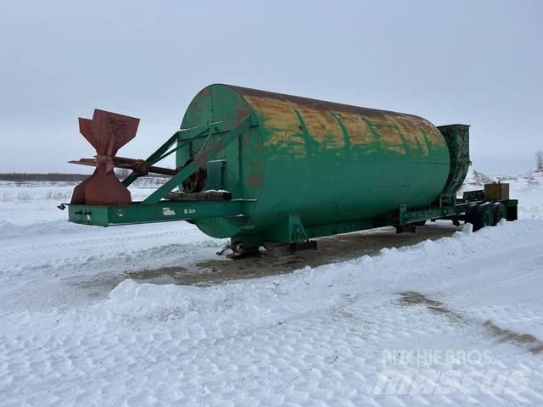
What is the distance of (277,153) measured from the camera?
737cm

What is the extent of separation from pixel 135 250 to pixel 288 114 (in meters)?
4.64

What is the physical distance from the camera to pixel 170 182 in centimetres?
678

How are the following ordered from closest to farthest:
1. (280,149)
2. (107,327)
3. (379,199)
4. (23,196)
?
1. (107,327)
2. (280,149)
3. (379,199)
4. (23,196)

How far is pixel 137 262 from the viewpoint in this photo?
866cm

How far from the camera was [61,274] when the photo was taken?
7.73m

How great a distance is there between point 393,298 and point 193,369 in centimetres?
311

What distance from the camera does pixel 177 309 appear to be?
5367 millimetres

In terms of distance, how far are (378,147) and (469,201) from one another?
5.81 m

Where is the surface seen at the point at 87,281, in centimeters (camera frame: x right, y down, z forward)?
(-303, 128, 726)

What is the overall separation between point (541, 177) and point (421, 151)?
45.3 m

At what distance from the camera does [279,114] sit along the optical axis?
7645 mm

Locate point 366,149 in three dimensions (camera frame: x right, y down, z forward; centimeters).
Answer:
(190, -108, 888)

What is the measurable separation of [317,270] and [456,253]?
3.23 metres

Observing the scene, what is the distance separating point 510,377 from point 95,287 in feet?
18.8

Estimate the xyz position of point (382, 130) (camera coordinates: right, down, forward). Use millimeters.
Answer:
(2382, -1579, 9484)

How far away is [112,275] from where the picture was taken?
765 centimetres

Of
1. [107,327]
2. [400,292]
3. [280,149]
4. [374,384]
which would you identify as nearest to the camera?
[374,384]

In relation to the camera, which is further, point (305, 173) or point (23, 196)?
point (23, 196)

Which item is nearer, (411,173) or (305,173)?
(305,173)

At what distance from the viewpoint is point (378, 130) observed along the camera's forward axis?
9398 millimetres

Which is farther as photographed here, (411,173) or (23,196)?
(23,196)

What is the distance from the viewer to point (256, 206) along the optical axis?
740 centimetres
